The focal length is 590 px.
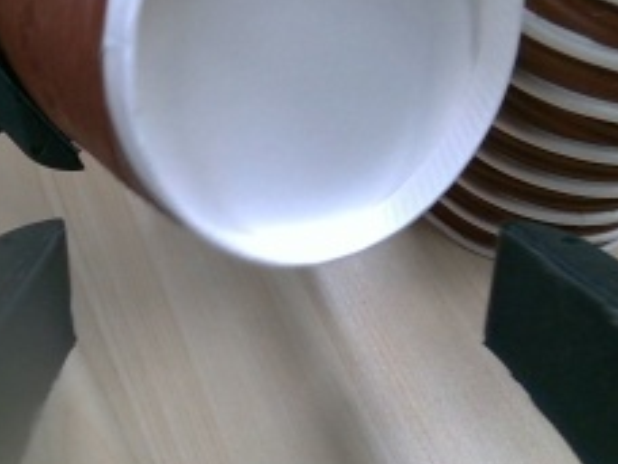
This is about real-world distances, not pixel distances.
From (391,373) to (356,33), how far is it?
115 millimetres

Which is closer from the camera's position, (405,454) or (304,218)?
(304,218)

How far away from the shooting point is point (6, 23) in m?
0.11

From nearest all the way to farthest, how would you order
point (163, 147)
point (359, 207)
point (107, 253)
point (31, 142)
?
point (163, 147)
point (359, 207)
point (31, 142)
point (107, 253)

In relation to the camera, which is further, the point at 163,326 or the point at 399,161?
the point at 163,326

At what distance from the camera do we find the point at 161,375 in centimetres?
17.1

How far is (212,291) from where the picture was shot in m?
0.18

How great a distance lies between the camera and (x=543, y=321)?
8.9cm

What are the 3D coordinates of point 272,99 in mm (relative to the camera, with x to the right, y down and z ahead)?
(-5, -19, 84)

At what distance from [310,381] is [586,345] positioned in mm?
103

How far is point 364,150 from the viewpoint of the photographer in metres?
0.09

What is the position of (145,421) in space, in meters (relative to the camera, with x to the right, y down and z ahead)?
(-0.047, 0.054, 0.165)

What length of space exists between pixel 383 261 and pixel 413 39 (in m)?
0.11

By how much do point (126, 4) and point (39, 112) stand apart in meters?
0.07

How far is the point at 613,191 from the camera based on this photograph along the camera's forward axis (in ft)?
0.51

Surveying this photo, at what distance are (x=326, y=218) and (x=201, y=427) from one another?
9.9 centimetres

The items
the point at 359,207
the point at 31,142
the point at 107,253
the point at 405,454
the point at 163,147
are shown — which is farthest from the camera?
the point at 107,253

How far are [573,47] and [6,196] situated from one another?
0.574ft

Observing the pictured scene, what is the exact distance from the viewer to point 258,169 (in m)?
0.09

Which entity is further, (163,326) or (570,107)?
(163,326)

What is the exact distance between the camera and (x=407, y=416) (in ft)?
0.56

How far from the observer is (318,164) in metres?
0.09

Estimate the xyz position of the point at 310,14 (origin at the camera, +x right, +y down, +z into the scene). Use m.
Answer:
(0.000, -0.030, 0.081)
